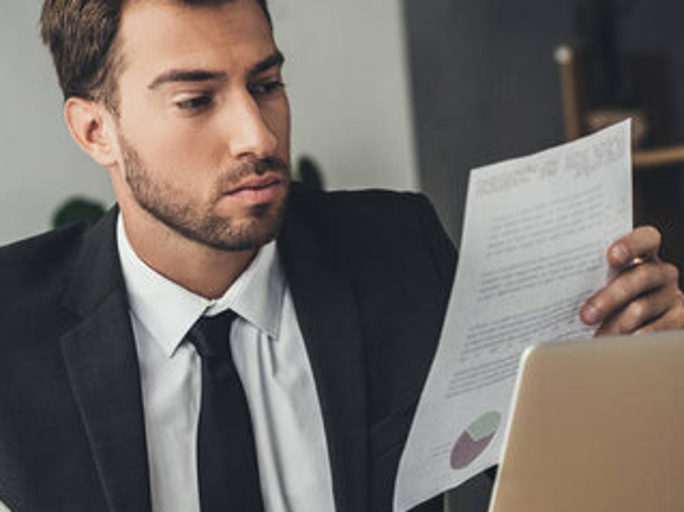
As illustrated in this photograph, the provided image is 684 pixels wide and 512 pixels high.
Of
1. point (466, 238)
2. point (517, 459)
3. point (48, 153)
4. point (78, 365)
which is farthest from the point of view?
point (48, 153)

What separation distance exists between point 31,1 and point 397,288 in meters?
1.94

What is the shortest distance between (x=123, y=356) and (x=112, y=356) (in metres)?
0.01

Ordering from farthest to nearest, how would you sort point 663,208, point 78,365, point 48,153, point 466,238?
point 663,208
point 48,153
point 78,365
point 466,238

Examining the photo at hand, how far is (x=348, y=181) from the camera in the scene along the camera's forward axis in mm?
3928

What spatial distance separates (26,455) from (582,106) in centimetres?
270

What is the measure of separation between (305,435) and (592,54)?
8.68 ft

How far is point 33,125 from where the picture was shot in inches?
141

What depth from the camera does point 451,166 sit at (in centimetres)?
429

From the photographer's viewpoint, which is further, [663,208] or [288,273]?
[663,208]

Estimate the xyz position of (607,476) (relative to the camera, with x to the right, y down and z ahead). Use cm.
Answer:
(19, 16, 120)

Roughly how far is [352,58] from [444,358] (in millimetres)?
2602

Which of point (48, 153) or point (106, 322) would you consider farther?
point (48, 153)

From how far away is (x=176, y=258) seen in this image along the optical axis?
185 centimetres

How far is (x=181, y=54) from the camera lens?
1.78m

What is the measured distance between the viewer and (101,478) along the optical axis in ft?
5.53

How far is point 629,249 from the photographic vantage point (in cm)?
140

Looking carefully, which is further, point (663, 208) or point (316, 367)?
point (663, 208)

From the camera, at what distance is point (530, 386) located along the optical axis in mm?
1139

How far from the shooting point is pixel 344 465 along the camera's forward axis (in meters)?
1.75

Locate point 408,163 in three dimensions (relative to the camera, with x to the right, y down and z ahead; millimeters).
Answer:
(158, -220, 4002)

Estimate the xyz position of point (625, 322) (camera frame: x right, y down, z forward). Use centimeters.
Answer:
(25, 6, 148)

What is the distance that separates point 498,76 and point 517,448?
3349mm
